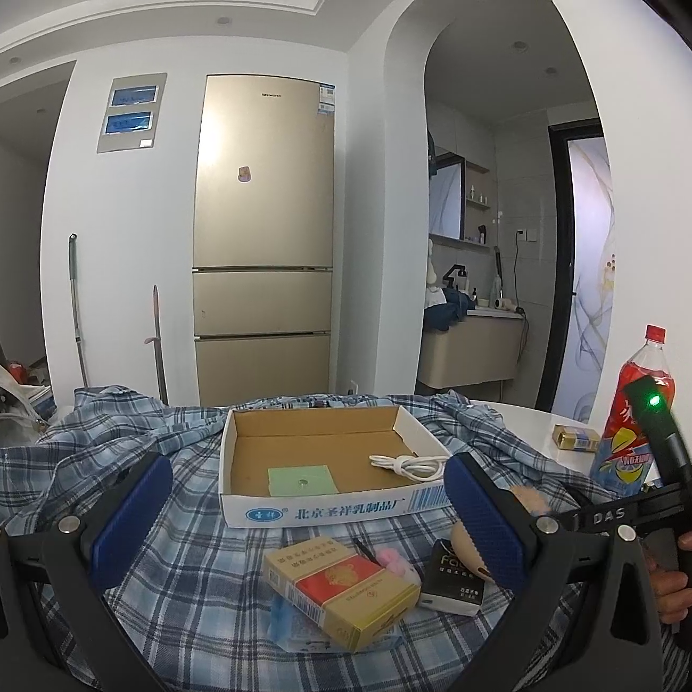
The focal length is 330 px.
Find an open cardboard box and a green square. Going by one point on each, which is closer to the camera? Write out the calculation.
Open cardboard box: at (326, 503), depth ≈ 26.3 cm
Green square: at (302, 479), depth ≈ 33.8 cm
Depths: 26.3 < 33.8
Closer to the camera: open cardboard box
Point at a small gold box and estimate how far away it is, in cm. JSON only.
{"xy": [576, 438], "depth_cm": 37.4}
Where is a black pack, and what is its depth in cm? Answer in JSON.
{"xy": [456, 581], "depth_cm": 17.9}
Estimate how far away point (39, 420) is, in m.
0.322
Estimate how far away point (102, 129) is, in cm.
116.4
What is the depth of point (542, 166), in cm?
147.2
